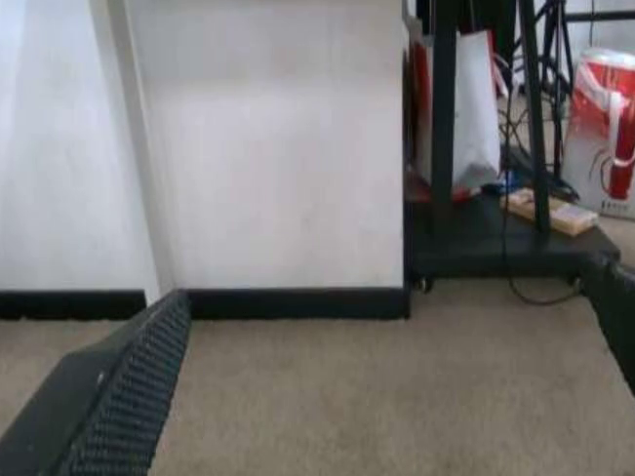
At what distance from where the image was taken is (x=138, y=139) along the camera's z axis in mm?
783

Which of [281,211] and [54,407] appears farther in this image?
[281,211]

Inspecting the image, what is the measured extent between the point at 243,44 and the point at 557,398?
2.110ft

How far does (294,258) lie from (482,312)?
0.37 m

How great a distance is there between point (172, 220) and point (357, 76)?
1.280ft

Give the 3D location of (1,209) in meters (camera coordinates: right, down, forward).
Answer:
(-0.592, -0.040, 0.923)

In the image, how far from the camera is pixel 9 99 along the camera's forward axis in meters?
0.86

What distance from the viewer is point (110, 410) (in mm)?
83

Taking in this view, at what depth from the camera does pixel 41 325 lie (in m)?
0.96

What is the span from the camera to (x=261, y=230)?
877 mm

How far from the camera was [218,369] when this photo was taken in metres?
0.81

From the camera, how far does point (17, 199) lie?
0.91 meters

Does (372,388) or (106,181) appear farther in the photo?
(106,181)

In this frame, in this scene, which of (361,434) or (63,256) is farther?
(63,256)

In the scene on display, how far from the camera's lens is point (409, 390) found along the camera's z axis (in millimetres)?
729

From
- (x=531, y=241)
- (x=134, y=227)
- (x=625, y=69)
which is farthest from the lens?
(x=625, y=69)

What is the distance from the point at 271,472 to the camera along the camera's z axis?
0.62 meters

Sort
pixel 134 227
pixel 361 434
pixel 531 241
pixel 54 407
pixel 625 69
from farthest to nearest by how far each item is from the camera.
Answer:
pixel 625 69 → pixel 531 241 → pixel 134 227 → pixel 361 434 → pixel 54 407

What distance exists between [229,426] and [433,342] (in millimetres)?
360

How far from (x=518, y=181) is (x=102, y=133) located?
3.090 feet

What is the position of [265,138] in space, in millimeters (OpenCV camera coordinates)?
(-87, -126, 828)

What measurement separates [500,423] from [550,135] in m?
1.18

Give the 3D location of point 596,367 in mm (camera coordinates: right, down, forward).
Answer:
(454, 158, 743)
